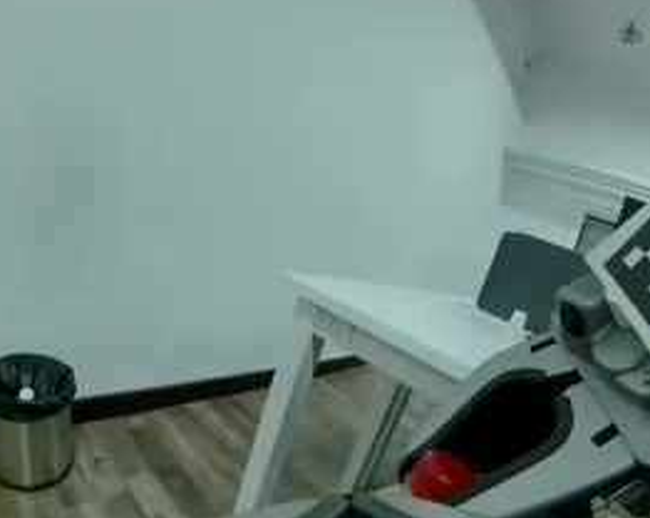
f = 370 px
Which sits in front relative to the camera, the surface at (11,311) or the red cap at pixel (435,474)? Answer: The red cap at pixel (435,474)
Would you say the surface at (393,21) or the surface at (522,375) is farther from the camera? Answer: The surface at (393,21)
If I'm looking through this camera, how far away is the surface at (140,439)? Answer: 1.095 m
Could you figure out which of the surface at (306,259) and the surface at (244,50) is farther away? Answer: The surface at (306,259)
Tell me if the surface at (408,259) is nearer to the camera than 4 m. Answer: Yes
